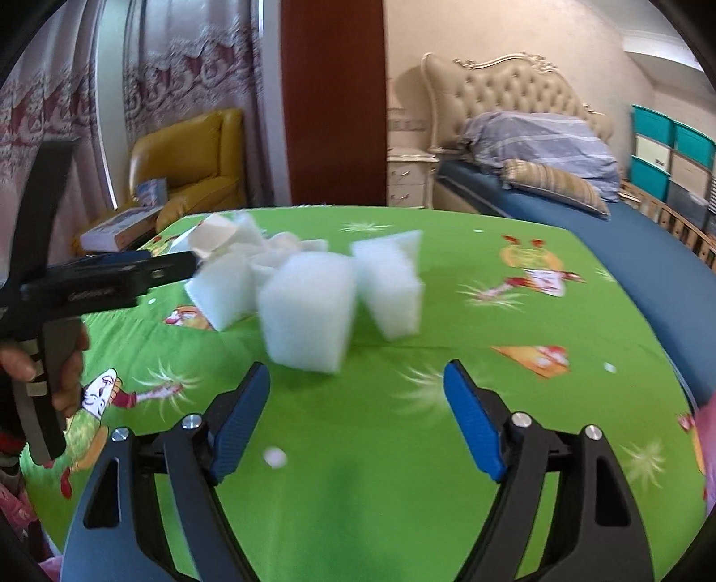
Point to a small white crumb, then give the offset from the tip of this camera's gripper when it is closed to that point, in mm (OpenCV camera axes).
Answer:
[273, 456], offset (-52, 62, 13)

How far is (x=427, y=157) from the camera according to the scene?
1484 millimetres

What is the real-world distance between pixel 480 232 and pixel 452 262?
115 millimetres

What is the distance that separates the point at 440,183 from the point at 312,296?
1.81 meters

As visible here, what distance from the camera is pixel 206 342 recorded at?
0.22 meters

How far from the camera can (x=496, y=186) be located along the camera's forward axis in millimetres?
1142

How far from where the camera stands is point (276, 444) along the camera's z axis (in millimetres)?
149

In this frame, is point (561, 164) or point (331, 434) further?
point (561, 164)

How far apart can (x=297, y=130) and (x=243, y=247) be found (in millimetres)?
558

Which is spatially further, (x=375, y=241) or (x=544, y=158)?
(x=544, y=158)

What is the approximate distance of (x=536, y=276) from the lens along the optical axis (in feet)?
0.93

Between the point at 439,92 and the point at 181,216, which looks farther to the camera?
the point at 439,92

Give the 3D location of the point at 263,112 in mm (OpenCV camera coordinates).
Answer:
(-558, -1089, 1318)

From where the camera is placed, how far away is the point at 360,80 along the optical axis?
0.55 meters

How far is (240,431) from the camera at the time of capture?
80 mm

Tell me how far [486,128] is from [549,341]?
5.108ft

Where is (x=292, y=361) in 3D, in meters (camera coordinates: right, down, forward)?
(-0.046, 0.047, 0.189)

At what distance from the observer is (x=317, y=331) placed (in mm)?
172
